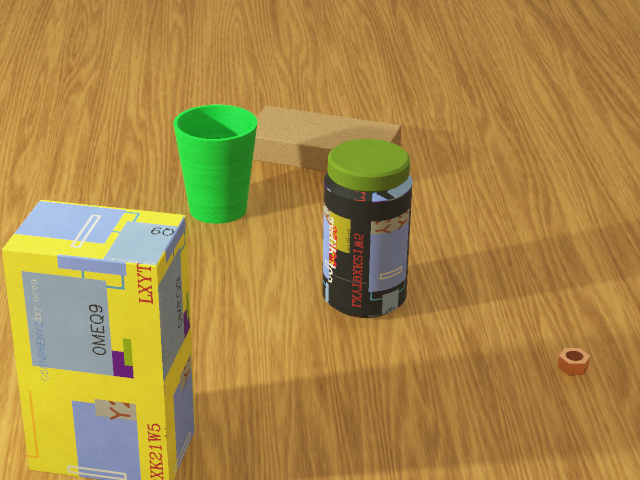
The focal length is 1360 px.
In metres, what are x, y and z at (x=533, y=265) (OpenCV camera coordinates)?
(0.171, 0.020, 1.089)

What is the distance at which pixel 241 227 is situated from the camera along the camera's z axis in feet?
3.728

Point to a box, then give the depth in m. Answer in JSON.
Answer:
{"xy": [311, 136], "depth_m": 1.232}

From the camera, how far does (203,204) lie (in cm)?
113.2

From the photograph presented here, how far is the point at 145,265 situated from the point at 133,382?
84mm

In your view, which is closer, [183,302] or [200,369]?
[183,302]

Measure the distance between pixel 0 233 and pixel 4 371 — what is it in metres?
0.197

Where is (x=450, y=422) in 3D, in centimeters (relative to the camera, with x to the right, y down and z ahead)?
(8.8, 12.3, 91.3)

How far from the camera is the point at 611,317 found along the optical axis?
1025mm

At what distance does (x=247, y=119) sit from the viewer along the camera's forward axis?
1138mm

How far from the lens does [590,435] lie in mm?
903

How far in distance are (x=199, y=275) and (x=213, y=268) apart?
15 millimetres

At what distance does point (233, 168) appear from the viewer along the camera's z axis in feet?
3.648

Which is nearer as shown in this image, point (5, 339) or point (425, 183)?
point (5, 339)

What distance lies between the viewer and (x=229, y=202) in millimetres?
1131

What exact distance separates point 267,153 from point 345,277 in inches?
10.45

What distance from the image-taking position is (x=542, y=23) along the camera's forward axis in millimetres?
1546
